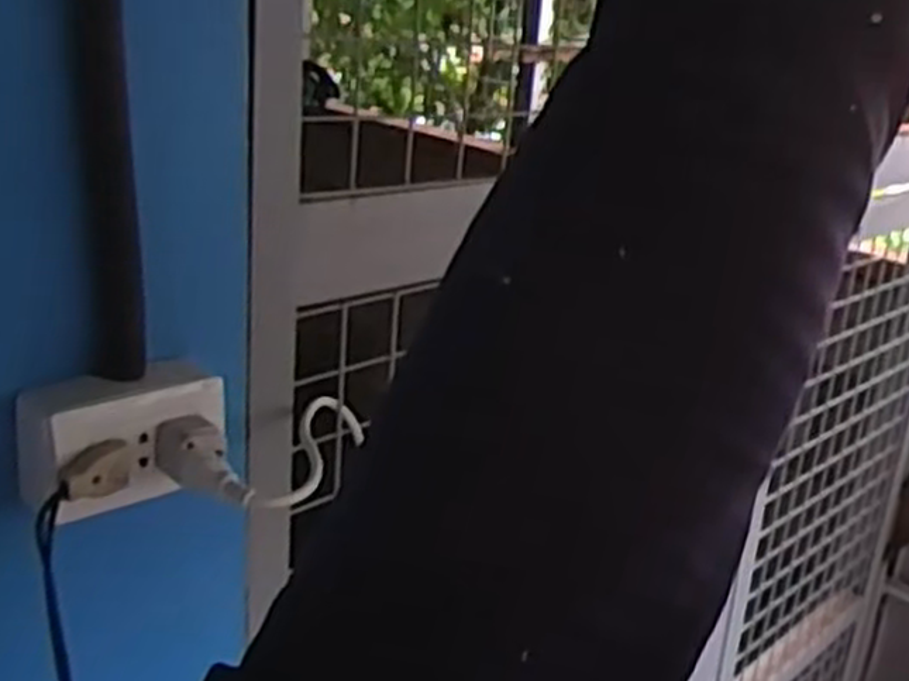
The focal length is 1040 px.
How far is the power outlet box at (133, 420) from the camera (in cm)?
65.1
